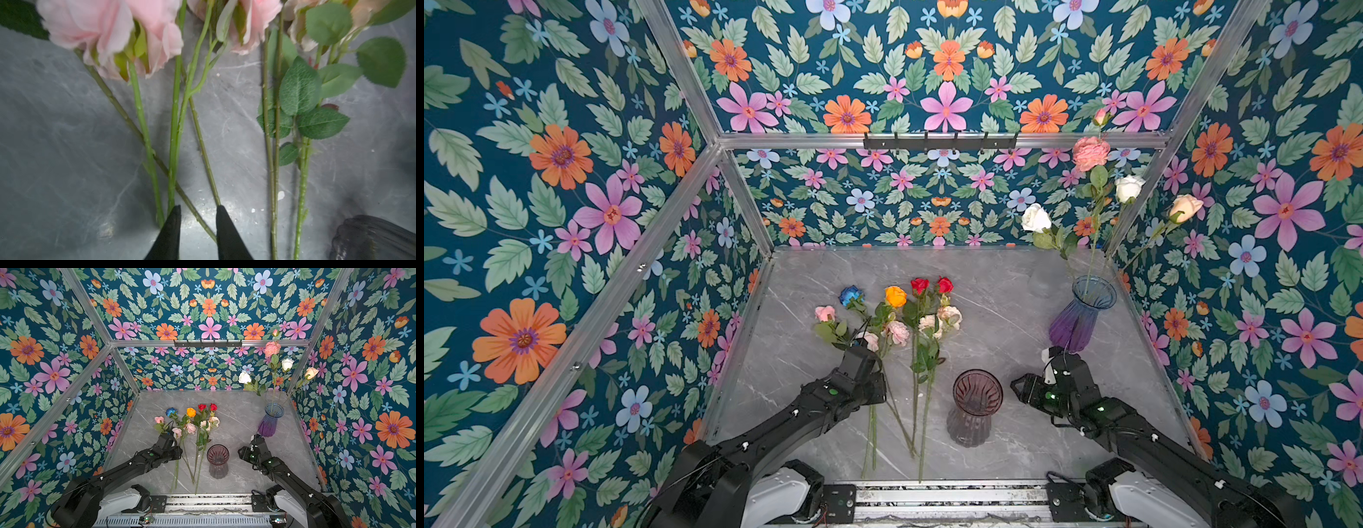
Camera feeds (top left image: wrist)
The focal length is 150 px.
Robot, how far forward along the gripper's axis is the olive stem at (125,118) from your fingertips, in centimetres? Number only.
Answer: 4.7
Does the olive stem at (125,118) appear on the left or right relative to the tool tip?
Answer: left
